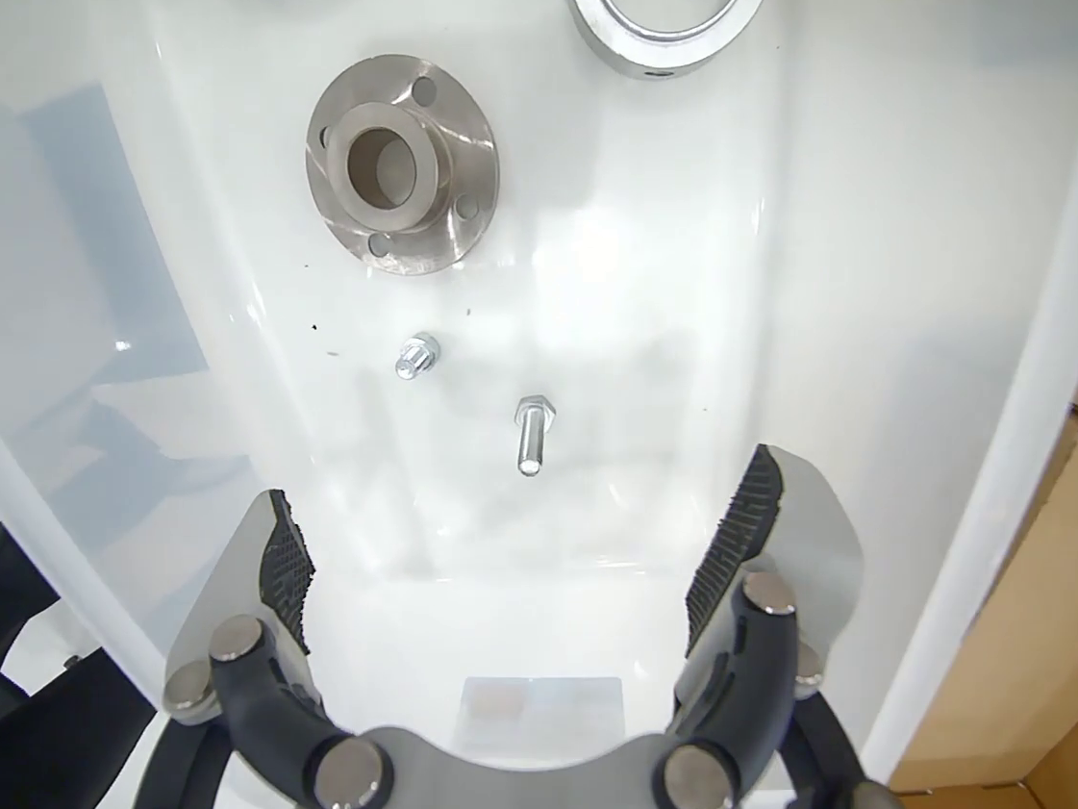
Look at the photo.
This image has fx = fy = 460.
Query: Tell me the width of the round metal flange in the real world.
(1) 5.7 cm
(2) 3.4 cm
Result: (1) 5.7 cm
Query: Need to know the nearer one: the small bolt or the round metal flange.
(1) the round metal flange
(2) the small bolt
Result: (1) the round metal flange
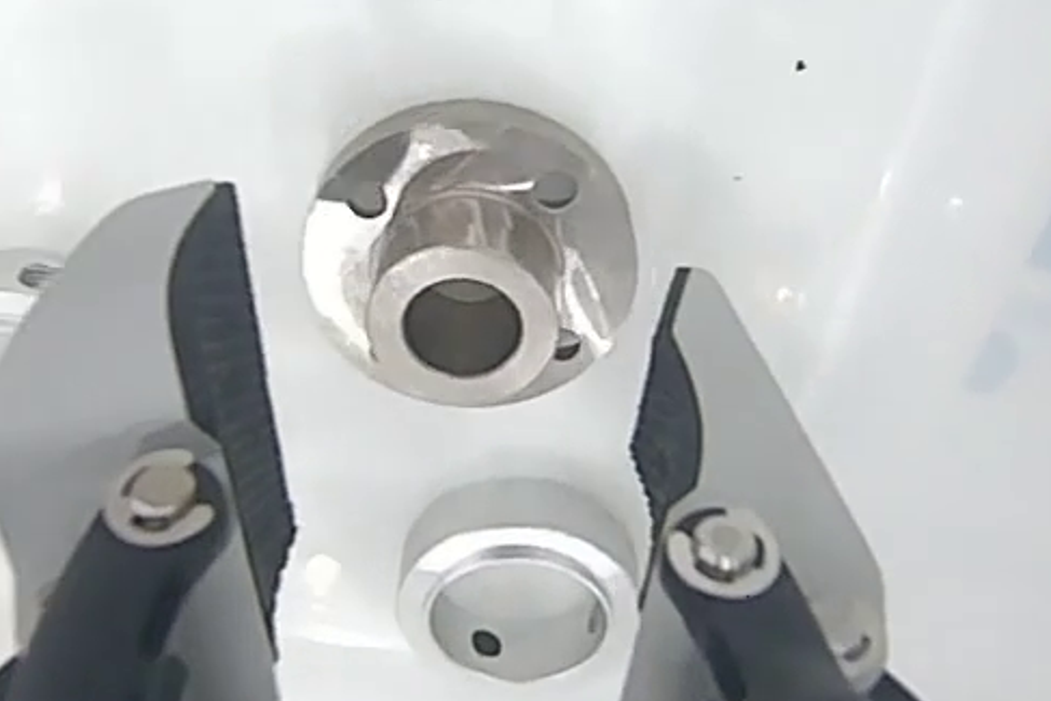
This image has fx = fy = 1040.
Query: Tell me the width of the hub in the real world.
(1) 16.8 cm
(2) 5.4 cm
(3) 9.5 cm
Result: (2) 5.4 cm
